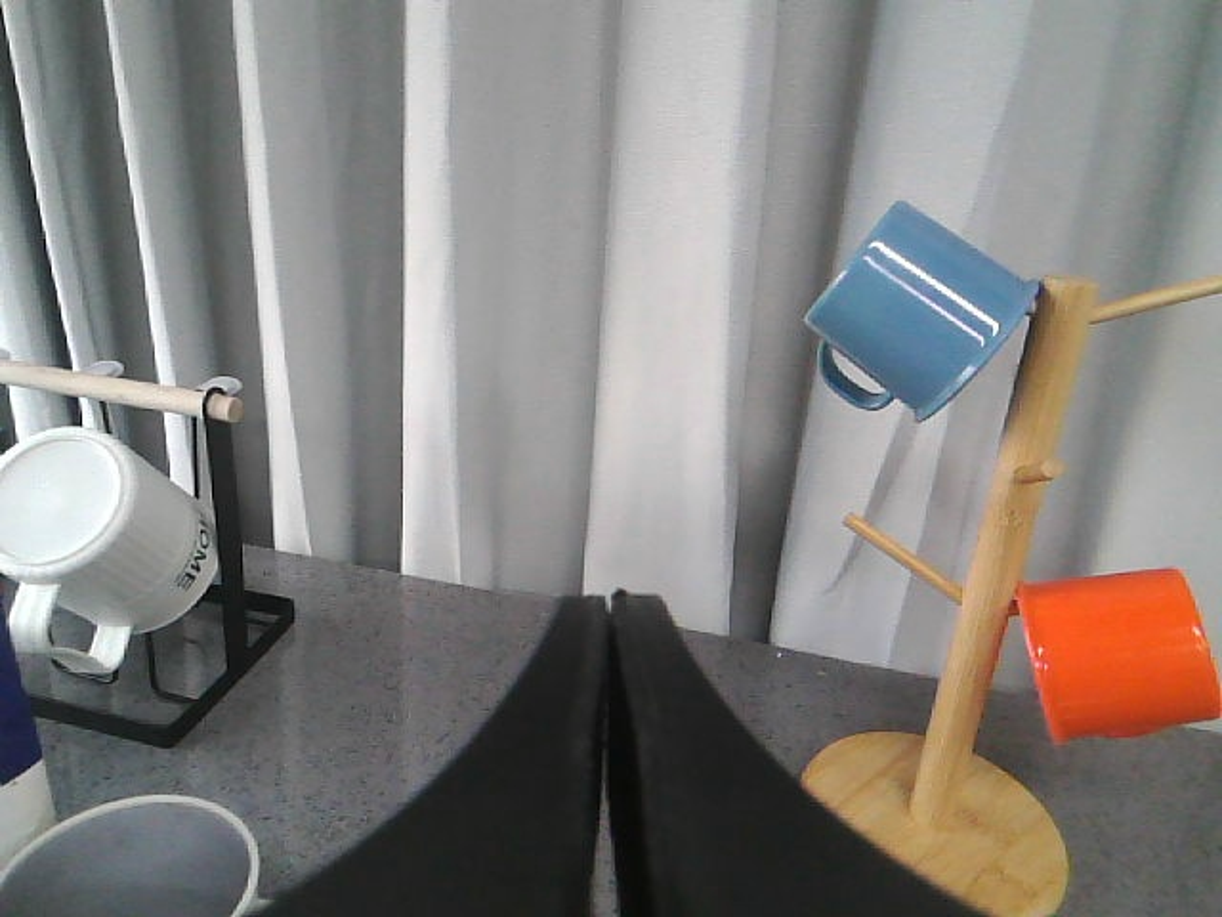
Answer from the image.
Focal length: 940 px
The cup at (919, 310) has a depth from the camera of 37 cm.
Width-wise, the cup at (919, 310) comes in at 7 cm.
